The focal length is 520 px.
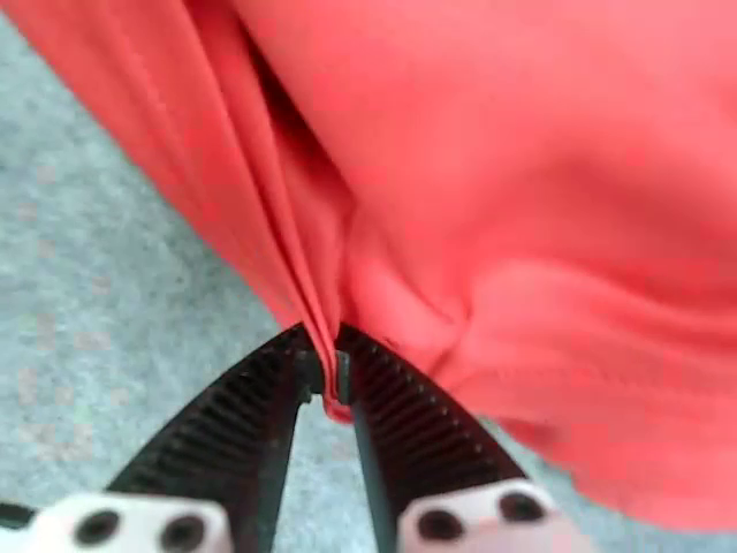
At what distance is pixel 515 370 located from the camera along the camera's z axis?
0.130 m

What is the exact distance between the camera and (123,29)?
0.304 ft

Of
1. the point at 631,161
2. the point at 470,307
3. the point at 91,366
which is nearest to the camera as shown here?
the point at 631,161

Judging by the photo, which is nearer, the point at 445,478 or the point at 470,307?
the point at 445,478

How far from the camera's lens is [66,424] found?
156 millimetres

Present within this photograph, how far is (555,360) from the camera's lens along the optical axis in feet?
0.419

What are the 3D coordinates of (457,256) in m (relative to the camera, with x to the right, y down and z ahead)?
(0.022, -0.003, 0.117)

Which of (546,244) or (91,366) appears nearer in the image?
(546,244)

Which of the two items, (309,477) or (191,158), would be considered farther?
(309,477)

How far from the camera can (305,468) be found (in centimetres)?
16.0

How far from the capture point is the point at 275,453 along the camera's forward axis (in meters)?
0.095

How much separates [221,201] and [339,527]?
0.120 metres

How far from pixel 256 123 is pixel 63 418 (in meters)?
0.112

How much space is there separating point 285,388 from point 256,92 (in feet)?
0.192

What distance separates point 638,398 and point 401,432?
70 millimetres

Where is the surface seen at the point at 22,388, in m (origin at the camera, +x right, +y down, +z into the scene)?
(-0.097, 0.034, 0.150)

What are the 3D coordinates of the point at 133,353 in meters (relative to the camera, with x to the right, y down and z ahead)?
(-0.061, 0.022, 0.141)

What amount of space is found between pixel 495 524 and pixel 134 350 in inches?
4.11

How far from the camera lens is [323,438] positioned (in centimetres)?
15.2

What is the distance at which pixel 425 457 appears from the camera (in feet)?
0.295

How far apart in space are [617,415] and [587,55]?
87 millimetres

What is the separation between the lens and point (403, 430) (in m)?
0.096

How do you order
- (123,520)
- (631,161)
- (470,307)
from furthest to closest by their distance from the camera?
(470,307), (631,161), (123,520)
